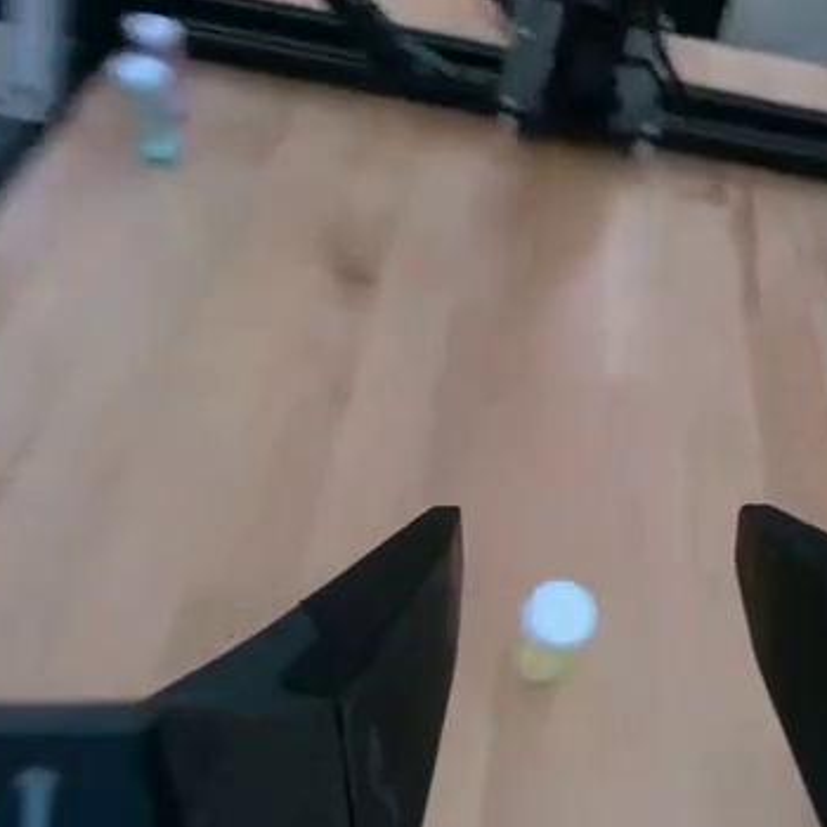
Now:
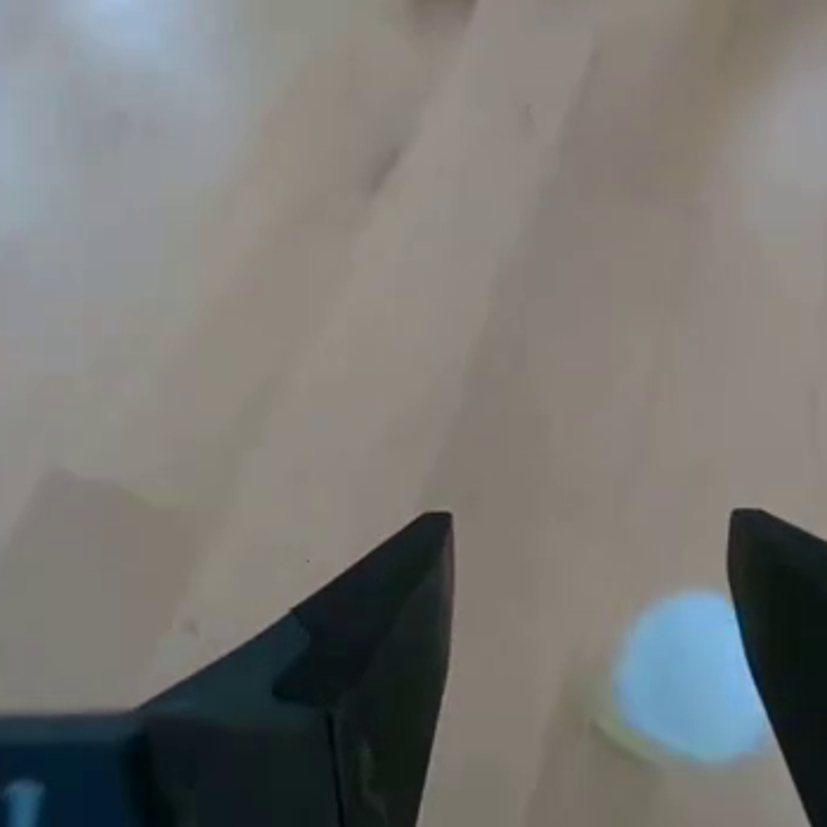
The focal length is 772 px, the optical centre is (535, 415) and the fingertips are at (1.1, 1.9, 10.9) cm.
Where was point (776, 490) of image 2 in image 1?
[596, 536]
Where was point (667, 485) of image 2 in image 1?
[540, 541]
